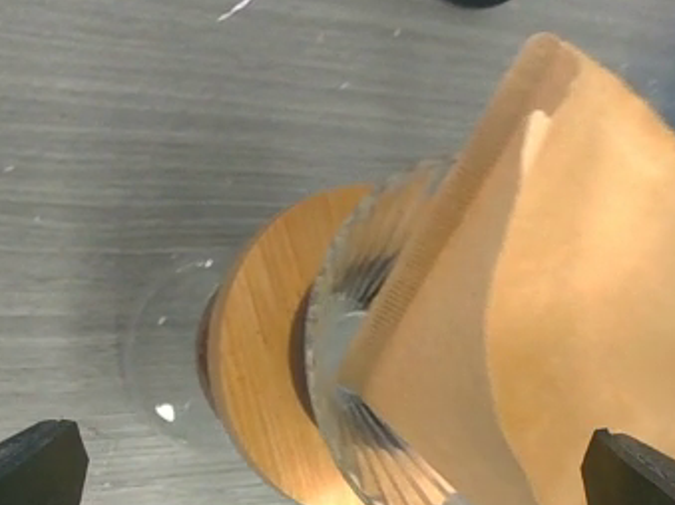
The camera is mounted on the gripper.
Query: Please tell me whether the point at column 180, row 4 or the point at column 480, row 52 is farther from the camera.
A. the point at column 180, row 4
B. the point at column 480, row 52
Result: B
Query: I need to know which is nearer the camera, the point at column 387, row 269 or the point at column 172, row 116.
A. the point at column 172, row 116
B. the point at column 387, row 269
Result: B
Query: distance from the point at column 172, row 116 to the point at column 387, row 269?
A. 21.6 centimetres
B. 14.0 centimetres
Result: A
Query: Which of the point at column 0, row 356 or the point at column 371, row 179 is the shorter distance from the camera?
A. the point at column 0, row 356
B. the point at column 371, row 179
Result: A
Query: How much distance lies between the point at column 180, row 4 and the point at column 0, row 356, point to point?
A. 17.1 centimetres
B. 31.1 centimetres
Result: A
